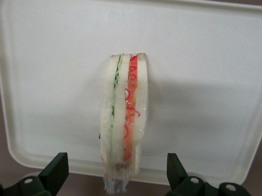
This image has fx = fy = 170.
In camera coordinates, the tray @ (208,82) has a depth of 0.229 m.
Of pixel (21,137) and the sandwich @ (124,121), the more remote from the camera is pixel (21,137).
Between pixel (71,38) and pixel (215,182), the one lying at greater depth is pixel (215,182).
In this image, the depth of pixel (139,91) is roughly 0.182 m.
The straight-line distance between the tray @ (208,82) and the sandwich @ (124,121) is 0.135 m.
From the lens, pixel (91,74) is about 0.238 m away.
